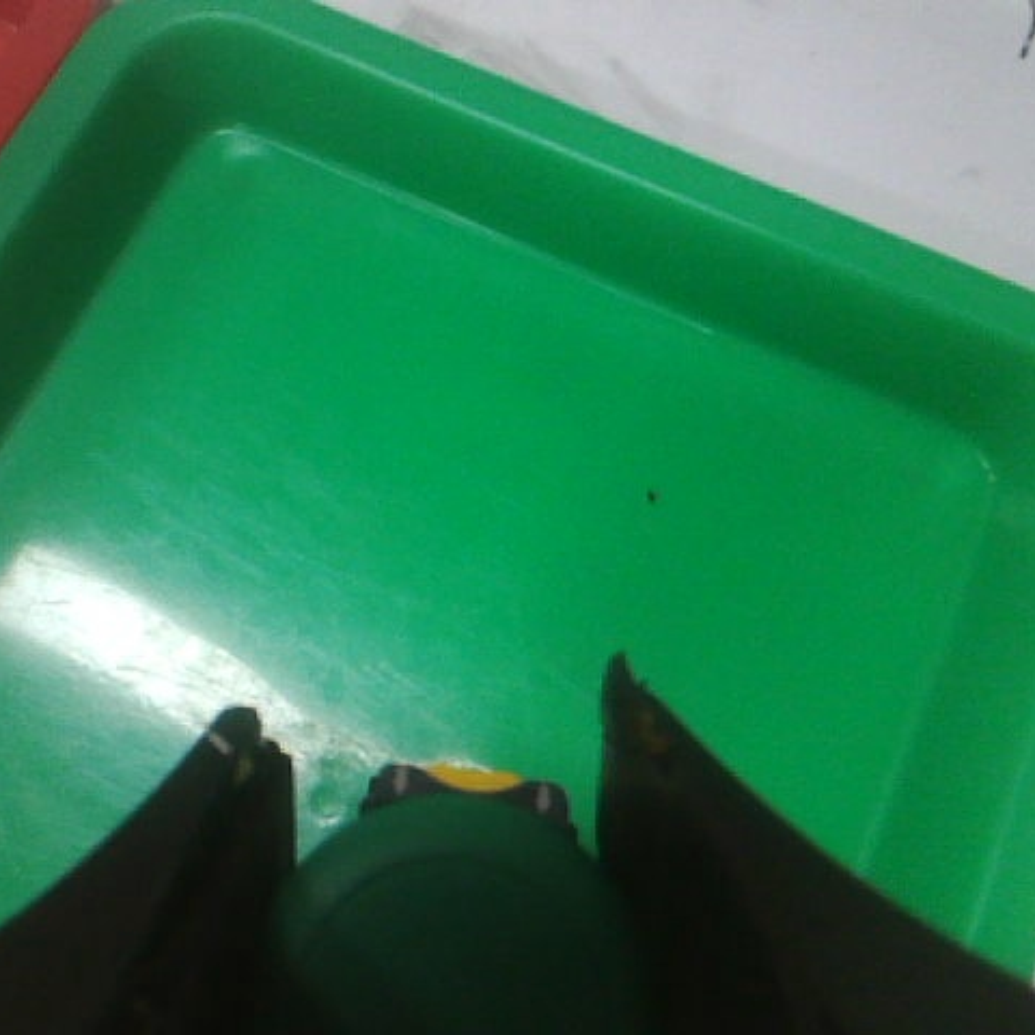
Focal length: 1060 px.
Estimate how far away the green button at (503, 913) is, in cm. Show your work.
Physical size ≈ 3.1 cm
Opposite edges: (279, 913), (626, 913)
Size in pixels = 626 - 279 = 347 px
Distance from the camera = focal length · physical size / size in pixels = 1060 · 3.1 / 347 = 9.5 cm
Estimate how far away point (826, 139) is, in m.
0.285
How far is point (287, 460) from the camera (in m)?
0.254
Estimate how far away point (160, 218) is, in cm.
27.2
